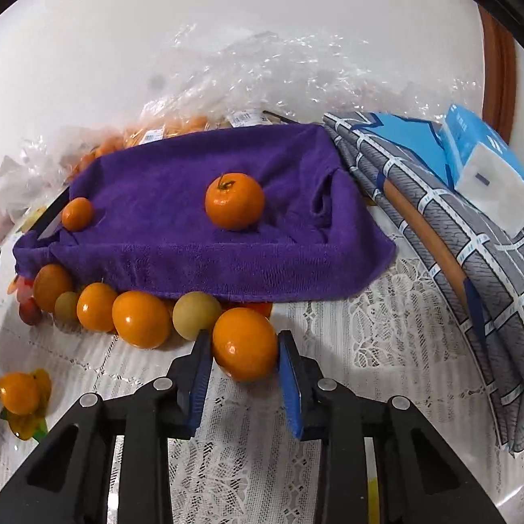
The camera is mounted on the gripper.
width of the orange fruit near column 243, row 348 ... 3 cm.
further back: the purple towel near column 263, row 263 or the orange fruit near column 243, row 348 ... The purple towel.
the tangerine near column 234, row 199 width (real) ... 4 cm.
